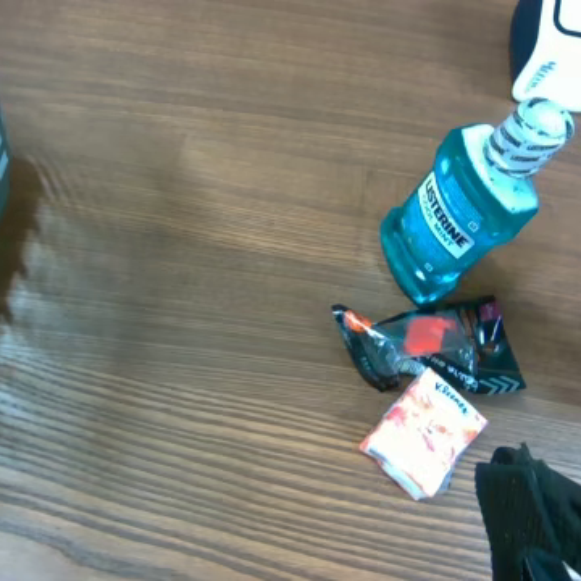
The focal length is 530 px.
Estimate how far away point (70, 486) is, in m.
0.346
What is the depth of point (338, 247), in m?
0.432
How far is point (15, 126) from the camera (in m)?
0.454
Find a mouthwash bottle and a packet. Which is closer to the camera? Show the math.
Mouthwash bottle: at (472, 204), depth ≈ 31.6 cm
Packet: at (433, 422), depth ≈ 34.8 cm
Comparison: 31.6 < 34.8
Answer: mouthwash bottle
